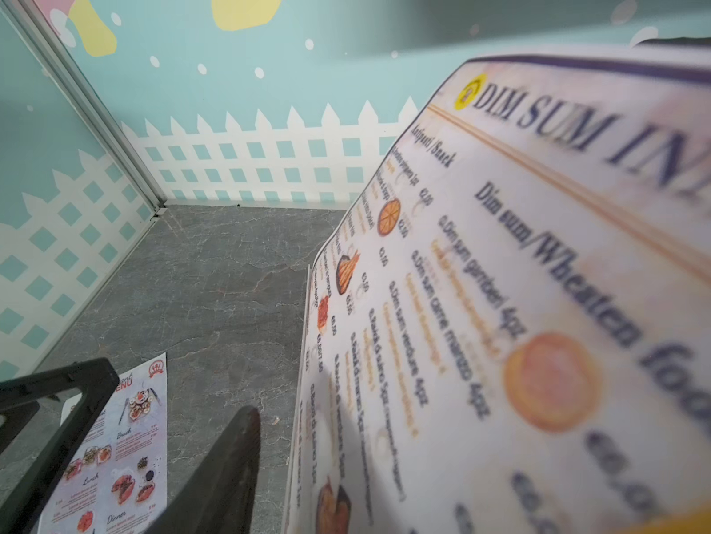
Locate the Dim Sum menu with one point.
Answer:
[528,277]

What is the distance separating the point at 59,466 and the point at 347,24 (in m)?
0.463

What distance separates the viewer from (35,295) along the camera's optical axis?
45.2 centimetres

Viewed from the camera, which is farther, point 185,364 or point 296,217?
point 296,217

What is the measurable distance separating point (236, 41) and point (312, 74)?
0.117m

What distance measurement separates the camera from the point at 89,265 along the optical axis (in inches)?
20.95

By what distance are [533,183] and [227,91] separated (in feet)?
1.718

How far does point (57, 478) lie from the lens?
0.107m

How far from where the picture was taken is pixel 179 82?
46.0 centimetres

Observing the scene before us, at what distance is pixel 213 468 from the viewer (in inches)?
2.69

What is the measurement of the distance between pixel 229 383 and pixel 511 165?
1.253ft

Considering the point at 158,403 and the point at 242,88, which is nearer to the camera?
the point at 158,403

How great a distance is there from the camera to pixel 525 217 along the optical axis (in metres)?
0.070

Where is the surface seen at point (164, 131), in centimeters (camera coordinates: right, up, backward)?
(-37.1, 24.4, -53.3)

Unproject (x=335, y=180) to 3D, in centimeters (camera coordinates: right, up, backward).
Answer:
(-4.1, 15.0, -54.9)

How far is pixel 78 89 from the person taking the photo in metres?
0.472

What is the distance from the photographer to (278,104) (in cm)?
46.2
